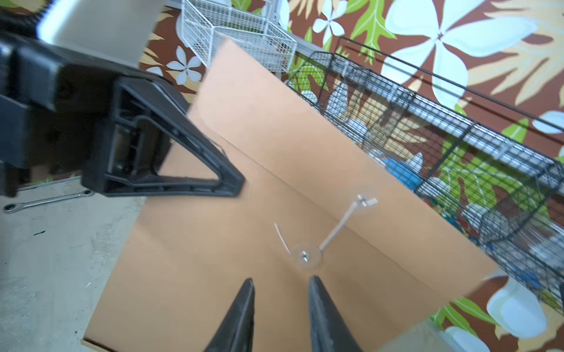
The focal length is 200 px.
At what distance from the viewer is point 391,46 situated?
1.428ft

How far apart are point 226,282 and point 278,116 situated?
0.408 ft

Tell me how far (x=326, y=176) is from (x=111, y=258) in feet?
1.614

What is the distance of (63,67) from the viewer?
0.078m

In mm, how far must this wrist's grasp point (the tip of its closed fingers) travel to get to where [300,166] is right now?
63

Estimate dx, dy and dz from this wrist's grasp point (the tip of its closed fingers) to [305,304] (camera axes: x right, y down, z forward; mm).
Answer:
(19, 43, 60)

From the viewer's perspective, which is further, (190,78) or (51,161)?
(190,78)

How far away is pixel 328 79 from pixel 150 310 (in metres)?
0.584

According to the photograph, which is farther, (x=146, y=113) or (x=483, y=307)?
(x=483, y=307)

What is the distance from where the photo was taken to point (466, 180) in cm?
40.0

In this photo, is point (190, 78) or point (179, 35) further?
point (190, 78)

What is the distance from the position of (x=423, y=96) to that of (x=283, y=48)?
1.321 feet

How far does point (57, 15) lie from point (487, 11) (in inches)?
20.78

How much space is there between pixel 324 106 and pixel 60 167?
0.576 metres

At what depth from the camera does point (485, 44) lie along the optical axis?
331 millimetres

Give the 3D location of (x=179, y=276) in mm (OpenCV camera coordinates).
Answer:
(-82, 75, 158)

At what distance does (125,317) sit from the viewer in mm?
180

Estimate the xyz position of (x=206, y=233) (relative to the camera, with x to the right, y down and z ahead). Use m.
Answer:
(-0.054, 0.039, 0.143)

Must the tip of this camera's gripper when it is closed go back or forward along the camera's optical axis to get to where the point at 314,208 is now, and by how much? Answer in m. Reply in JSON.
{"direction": "forward", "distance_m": 0.035}

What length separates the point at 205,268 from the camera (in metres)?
0.153

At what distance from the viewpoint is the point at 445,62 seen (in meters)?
0.376

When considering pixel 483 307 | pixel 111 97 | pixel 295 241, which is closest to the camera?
pixel 111 97

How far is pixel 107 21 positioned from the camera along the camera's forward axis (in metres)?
0.098

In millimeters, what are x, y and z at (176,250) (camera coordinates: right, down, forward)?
(-79, 53, 150)

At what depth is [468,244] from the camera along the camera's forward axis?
0.125 meters

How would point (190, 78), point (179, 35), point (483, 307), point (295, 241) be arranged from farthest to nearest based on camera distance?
point (190, 78), point (179, 35), point (483, 307), point (295, 241)

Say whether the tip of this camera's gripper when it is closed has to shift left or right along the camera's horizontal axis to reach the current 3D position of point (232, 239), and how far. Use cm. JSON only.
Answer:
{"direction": "left", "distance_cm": 3.6}
